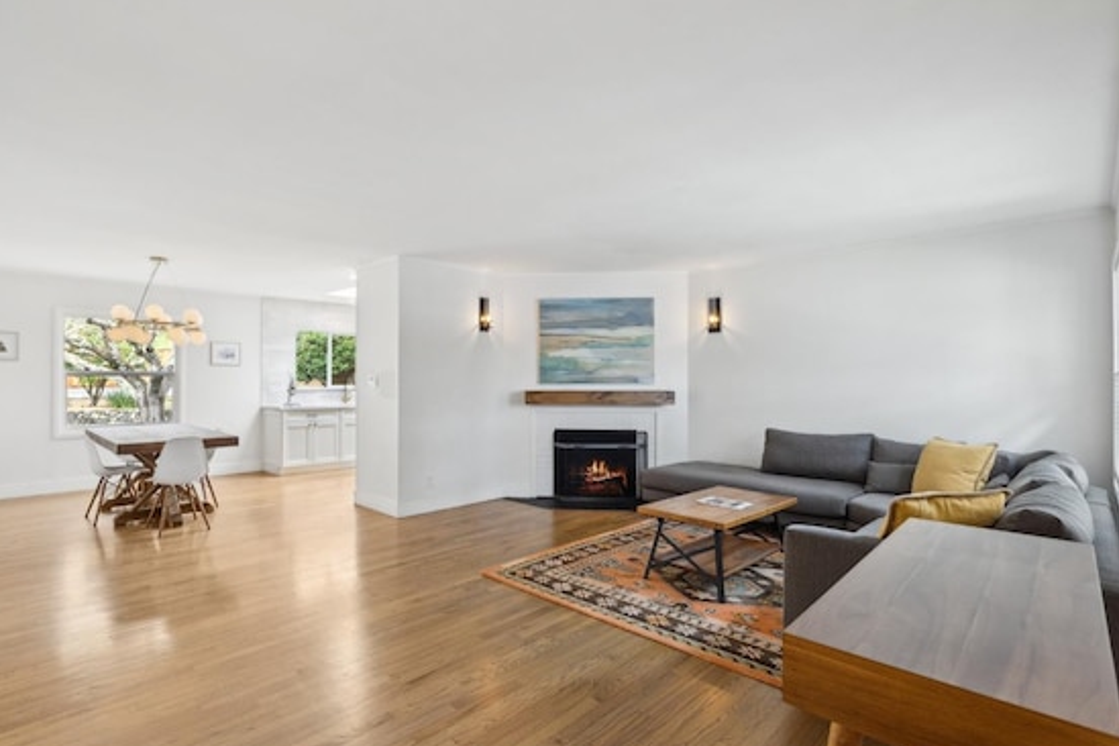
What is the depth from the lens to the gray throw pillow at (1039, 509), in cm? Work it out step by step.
Edge pixels: (998, 522), (1094, 536)
Actual size across the line of sight ≈ 33.8 cm
Size in the image = sqrt((1094 - 998)^2 + (536 - 522)^2) = 97 px
Focal length ≈ 600 px
Depth = focal length * actual size / size in the image = 600 * 33.8 / 97 = 209.1 cm
